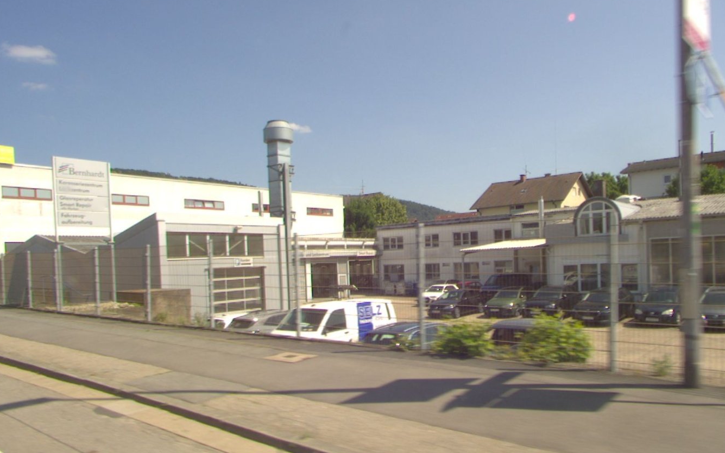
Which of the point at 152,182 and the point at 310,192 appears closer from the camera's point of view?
the point at 152,182

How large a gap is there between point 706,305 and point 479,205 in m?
70.5

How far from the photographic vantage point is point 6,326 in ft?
41.1

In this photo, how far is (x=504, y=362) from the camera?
624cm

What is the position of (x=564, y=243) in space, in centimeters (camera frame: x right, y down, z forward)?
(1128, 89, 2906)

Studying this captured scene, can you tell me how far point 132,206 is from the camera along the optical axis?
48.3m

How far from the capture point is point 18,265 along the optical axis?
17.6 meters

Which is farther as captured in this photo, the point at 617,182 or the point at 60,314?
the point at 617,182

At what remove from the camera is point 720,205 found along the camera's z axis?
90.7ft

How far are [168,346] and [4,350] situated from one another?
9.85ft

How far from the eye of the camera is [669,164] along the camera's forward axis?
58590 millimetres

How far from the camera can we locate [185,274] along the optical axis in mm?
22491

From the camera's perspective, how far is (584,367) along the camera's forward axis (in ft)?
21.3

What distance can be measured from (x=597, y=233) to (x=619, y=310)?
81.6 ft

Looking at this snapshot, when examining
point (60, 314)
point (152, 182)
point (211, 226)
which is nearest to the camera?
point (60, 314)

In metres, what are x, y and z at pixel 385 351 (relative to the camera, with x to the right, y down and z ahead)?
(0.33, 1.66, 7.26)

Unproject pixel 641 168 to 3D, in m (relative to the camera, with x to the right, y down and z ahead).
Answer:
(32.84, -6.60, 61.47)

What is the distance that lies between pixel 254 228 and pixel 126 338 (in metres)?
15.7

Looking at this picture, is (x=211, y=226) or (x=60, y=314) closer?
(x=60, y=314)

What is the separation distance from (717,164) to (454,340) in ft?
205

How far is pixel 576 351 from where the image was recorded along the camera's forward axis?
22.2 feet

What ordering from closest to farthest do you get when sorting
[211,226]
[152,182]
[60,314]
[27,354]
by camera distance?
[27,354], [60,314], [211,226], [152,182]

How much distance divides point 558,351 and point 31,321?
1213 centimetres
